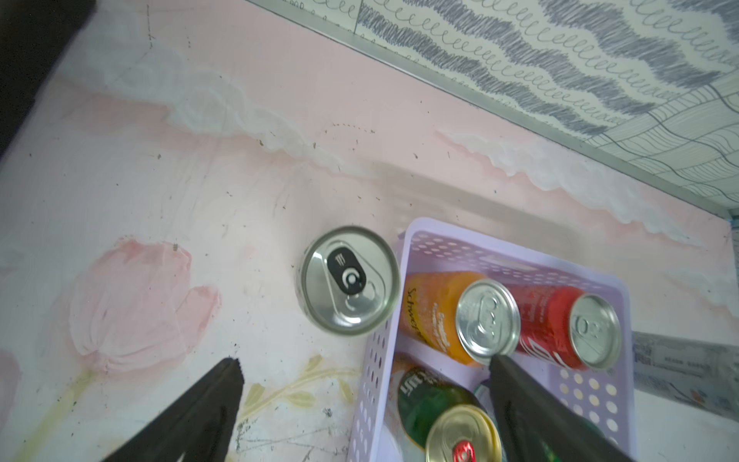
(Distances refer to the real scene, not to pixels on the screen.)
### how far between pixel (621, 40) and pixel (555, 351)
330 mm

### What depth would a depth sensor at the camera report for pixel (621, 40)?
291 mm

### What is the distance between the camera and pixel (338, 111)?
315 mm

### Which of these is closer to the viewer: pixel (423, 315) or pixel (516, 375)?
pixel (516, 375)

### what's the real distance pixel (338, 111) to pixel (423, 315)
239 mm

